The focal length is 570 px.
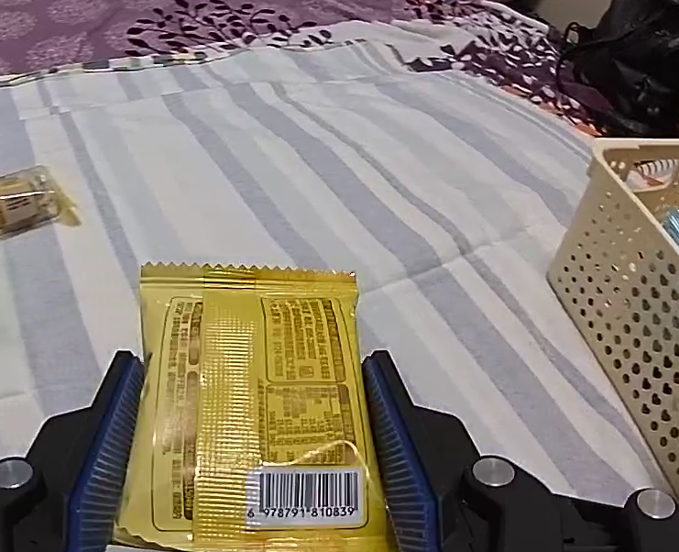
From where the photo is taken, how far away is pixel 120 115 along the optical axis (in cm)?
43.9

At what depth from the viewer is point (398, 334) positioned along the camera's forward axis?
32.1cm

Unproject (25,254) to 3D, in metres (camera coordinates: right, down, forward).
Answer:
(-0.186, -0.010, 0.298)

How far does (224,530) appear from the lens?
3.63 inches

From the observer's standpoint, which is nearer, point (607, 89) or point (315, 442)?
point (315, 442)

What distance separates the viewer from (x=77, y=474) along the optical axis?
7.6 cm

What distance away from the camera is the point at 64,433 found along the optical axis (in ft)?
0.279

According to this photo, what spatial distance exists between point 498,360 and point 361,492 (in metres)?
0.240

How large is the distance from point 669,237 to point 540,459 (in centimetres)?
13.6

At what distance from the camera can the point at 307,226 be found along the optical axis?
37.0 cm

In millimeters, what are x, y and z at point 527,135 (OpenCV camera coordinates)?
(193, -137, 537)

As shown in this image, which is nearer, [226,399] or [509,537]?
[509,537]

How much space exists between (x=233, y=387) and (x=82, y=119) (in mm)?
397

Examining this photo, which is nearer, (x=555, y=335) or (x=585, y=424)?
(x=585, y=424)

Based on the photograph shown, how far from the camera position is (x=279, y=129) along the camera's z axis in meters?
0.461

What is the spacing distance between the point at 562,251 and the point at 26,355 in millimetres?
333

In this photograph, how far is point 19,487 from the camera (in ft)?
0.227
